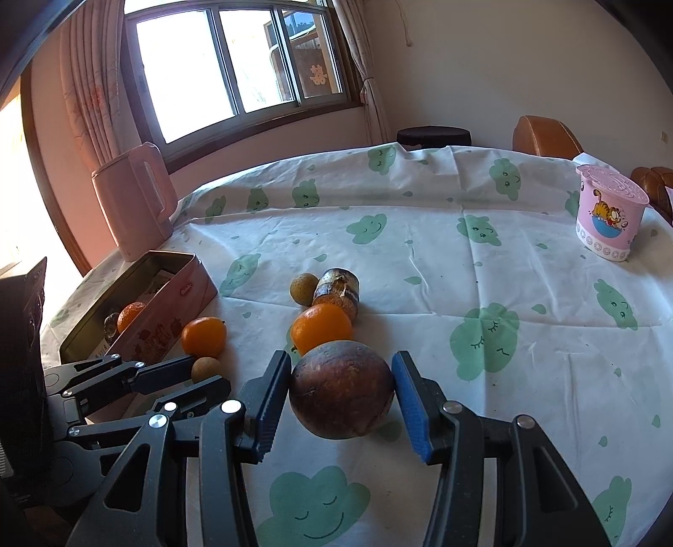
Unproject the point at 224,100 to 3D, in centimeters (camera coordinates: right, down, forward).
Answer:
(-67.2, -110.7, 109.3)

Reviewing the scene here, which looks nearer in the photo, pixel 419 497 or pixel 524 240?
pixel 419 497

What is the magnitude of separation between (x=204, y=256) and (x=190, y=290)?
0.117m

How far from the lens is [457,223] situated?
26.0 cm

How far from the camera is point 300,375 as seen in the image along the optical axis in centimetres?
10.7

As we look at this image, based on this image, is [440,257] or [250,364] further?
[440,257]

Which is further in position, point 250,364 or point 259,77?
point 259,77

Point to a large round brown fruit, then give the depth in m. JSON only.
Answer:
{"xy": [341, 389], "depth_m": 0.097}

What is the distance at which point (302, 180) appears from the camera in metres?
0.367

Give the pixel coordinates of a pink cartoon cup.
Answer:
(608, 213)

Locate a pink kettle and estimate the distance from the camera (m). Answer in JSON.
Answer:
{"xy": [133, 200], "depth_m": 0.356}

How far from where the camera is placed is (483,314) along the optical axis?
0.531 ft

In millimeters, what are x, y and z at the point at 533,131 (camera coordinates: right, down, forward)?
(909, -739, 773)

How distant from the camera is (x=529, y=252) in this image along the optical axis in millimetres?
202

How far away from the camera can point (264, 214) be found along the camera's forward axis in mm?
375

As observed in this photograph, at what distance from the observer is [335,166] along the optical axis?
1.161 feet

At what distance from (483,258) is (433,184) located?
0.455 ft

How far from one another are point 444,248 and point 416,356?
4.84 inches

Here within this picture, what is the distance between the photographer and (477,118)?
162.8cm

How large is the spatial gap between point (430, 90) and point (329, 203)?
2265mm
